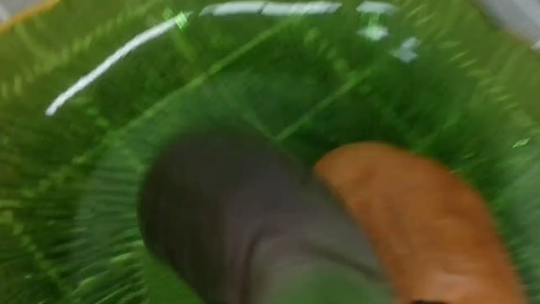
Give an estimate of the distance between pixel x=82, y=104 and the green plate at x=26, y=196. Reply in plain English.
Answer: roughly 0.039 meters
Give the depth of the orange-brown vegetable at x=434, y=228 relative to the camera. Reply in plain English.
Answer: Close to 0.232 meters.
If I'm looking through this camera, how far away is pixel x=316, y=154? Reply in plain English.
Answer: 0.292 meters or so.
